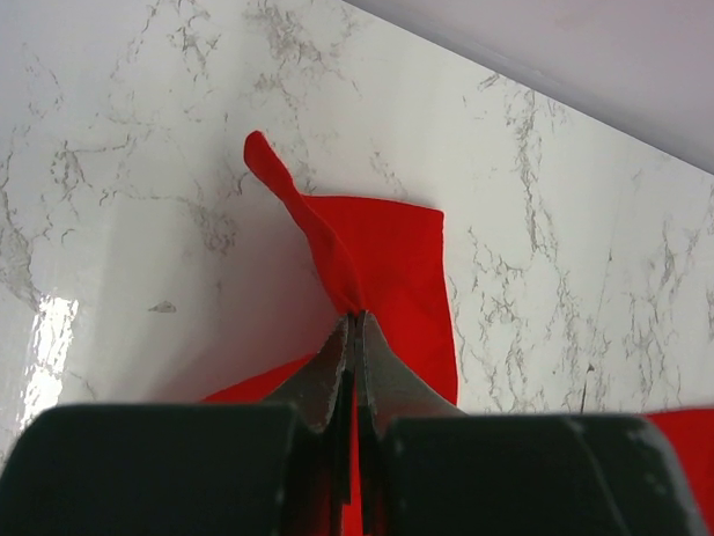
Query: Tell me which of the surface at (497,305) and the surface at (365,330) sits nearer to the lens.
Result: The surface at (365,330)
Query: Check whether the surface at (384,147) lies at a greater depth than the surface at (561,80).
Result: No
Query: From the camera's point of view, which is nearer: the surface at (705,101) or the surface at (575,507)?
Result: The surface at (575,507)
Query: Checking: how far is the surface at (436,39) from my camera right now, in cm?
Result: Around 26.0 centimetres
